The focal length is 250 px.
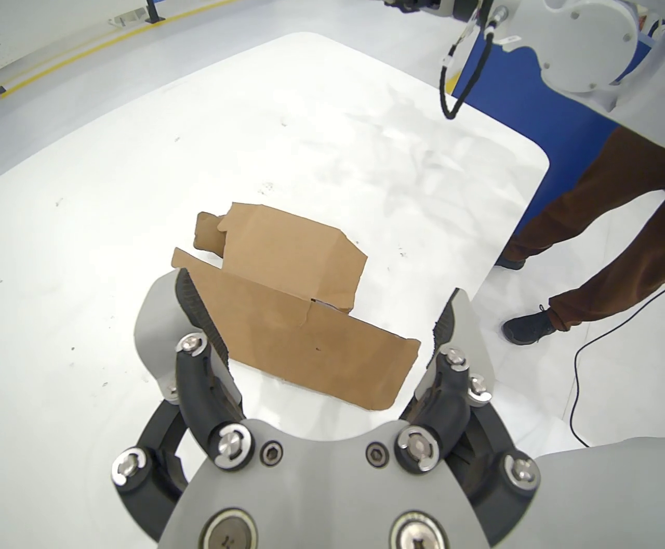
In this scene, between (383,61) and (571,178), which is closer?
(571,178)

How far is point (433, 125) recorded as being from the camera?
0.410 meters

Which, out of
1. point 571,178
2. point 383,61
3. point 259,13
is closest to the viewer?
point 571,178

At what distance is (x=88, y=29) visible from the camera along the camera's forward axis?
1629 millimetres

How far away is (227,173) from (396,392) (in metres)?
0.331

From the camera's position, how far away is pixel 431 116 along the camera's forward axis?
0.421 m

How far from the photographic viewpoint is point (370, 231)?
306 mm

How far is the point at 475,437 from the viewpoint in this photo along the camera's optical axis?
7.6 cm

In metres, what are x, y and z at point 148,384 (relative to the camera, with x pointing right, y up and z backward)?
(-0.158, -0.094, -0.217)

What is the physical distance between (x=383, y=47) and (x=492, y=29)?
2466 millimetres

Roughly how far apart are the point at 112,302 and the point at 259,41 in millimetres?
2438

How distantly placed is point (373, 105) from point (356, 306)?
371 millimetres

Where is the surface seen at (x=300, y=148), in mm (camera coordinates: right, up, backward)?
(-34, 194, -364)

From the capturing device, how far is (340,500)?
0.167ft

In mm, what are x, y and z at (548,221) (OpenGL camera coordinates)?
(775, 202, -814)

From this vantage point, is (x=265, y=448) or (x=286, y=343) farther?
(x=286, y=343)

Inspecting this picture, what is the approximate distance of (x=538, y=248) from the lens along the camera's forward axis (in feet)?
3.019

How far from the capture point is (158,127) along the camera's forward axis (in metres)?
0.365

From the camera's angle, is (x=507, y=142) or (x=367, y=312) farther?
(x=507, y=142)

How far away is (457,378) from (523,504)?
0.035 m

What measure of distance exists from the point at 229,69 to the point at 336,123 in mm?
250

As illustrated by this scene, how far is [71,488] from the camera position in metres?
0.177

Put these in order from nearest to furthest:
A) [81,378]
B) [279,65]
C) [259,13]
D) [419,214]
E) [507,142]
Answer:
[81,378]
[419,214]
[507,142]
[279,65]
[259,13]
